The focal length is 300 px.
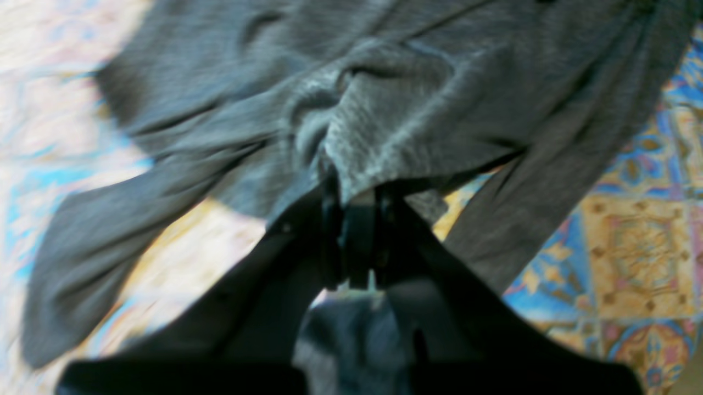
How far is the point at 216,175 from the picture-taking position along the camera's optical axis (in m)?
0.21

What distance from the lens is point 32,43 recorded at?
22.1 cm

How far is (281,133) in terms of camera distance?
20.2 centimetres

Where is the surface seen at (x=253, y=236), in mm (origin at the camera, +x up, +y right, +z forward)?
(-26, -73, 210)

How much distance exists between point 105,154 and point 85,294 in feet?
0.32

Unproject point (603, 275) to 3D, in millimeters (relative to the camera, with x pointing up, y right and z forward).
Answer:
(-55, 180, 216)

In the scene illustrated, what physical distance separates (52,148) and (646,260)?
44.3cm

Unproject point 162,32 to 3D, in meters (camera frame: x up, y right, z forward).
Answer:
(0.132, -0.154, 0.233)

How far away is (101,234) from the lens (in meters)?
0.20

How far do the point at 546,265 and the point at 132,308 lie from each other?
289 millimetres

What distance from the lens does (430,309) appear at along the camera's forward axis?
68 millimetres

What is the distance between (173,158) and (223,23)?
4.57 inches

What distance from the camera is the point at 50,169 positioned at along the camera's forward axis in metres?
0.21

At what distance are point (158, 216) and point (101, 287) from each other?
0.06m

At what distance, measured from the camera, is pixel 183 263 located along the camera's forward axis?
0.678 feet

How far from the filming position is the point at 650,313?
0.701ft

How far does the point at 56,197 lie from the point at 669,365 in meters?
0.46

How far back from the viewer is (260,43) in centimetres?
23.1
